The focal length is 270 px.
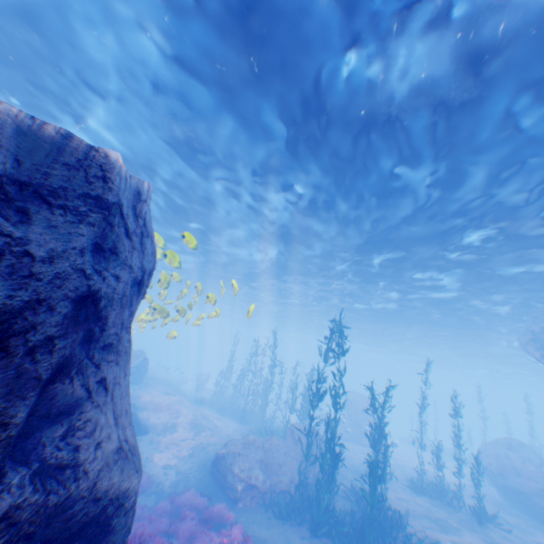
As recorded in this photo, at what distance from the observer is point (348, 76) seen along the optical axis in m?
8.24

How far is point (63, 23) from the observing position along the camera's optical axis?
8711mm

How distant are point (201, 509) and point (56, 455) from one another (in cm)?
1100

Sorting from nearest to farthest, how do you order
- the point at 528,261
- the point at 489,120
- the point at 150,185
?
the point at 150,185
the point at 489,120
the point at 528,261

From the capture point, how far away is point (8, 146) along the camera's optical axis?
253 cm

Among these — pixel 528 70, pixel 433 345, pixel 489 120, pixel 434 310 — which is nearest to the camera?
pixel 528 70

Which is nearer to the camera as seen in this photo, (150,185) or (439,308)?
(150,185)

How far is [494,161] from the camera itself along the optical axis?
9766 millimetres

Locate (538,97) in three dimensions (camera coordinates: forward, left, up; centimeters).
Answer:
(764, -749, 491)

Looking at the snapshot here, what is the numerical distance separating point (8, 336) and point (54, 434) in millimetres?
1758

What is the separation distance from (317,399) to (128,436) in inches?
392

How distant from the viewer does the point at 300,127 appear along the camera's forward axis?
10.3 m

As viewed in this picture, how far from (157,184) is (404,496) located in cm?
2136

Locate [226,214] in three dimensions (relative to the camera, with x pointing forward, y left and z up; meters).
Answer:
(17.36, 2.90, 3.66)

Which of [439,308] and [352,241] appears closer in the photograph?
[352,241]

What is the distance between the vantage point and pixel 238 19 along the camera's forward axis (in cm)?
756

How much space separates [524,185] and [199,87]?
12.7 m

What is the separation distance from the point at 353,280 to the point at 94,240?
68.1ft

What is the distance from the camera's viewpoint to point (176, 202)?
17406 mm

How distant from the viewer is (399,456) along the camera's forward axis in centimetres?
2445

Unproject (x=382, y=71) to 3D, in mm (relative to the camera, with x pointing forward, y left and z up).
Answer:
(7930, -3234, 5836)

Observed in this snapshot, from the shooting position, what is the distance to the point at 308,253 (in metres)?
19.8

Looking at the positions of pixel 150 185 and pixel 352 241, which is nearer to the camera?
pixel 150 185
